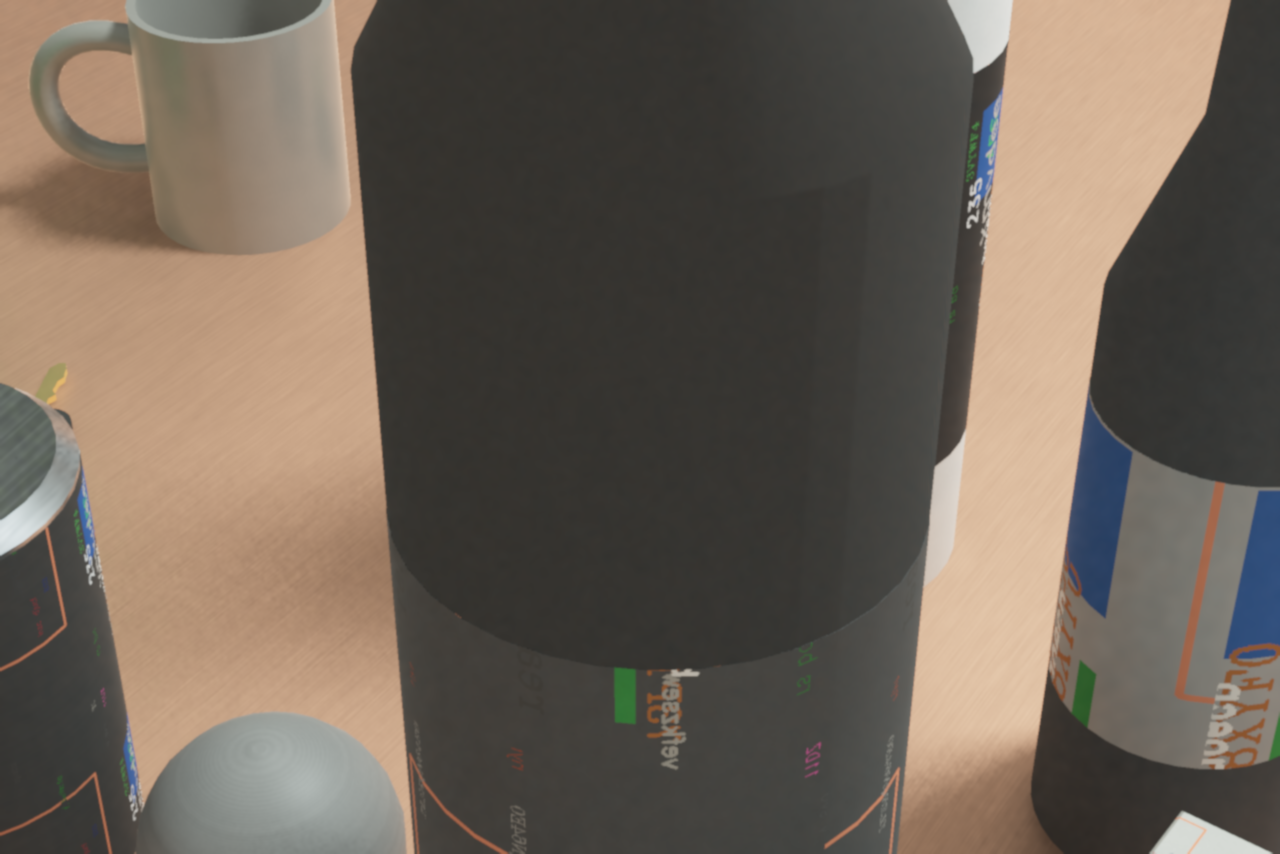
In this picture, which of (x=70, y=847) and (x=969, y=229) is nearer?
(x=70, y=847)

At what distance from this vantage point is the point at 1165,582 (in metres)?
0.439

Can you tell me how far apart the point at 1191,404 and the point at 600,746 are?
0.152 m

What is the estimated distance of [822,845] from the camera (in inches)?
13.77

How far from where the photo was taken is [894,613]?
33.5cm

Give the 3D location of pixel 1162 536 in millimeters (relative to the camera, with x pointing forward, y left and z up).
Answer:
(434, -105, -22)

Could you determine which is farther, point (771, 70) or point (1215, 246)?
point (1215, 246)

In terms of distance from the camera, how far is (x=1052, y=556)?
587mm

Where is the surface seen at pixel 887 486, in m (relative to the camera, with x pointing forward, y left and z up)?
(0.316, -0.036, -0.009)

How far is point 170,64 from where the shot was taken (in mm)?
680

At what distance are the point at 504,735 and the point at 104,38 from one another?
43.5 cm

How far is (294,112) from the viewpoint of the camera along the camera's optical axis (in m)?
0.695

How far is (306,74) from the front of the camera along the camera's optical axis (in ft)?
2.270

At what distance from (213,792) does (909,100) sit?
0.228 m

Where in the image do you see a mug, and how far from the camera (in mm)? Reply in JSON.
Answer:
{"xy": [219, 117], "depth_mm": 687}

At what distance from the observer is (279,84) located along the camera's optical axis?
27.02 inches

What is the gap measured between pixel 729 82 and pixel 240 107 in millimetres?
441

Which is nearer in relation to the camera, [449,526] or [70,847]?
[449,526]
